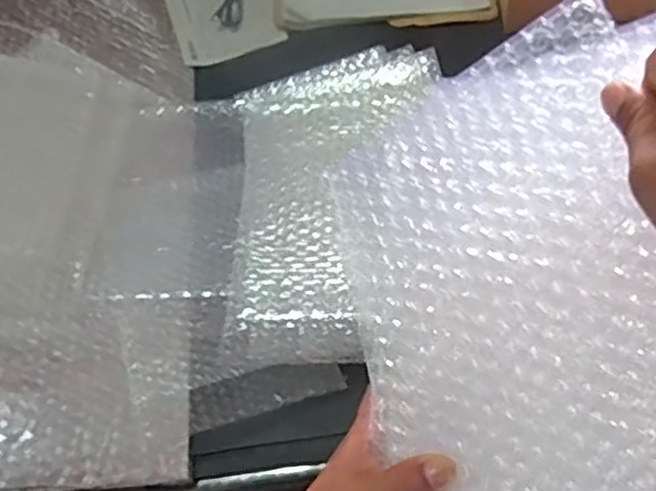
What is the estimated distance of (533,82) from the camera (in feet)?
1.053

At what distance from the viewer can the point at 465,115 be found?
347 millimetres

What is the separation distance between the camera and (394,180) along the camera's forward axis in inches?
15.00

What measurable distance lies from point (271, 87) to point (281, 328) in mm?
328

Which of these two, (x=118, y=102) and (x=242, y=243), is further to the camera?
(x=118, y=102)

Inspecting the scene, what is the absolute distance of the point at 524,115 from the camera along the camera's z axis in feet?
1.066

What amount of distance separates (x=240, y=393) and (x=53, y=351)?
6.94 inches

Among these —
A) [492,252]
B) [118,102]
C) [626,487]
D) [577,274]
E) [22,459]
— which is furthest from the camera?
[118,102]

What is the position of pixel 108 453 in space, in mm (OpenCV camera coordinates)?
(-192, 187, 662)

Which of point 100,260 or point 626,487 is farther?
point 100,260

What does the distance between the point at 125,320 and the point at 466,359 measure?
46.1 cm

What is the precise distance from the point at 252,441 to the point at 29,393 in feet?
0.652

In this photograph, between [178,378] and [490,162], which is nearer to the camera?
[490,162]

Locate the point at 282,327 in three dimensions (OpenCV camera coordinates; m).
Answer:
(-0.039, 0.076, 0.659)

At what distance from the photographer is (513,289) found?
1.082ft

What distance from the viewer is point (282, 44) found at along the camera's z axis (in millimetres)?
957

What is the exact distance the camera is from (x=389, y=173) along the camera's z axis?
1.256ft

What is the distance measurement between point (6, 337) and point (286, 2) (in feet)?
1.818

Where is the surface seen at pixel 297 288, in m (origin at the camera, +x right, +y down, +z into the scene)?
(-0.026, 0.040, 0.673)

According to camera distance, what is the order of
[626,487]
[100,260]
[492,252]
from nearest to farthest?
[626,487], [492,252], [100,260]

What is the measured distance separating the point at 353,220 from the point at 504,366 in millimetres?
124

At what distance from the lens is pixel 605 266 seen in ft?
0.974

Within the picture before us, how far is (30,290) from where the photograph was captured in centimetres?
71.7
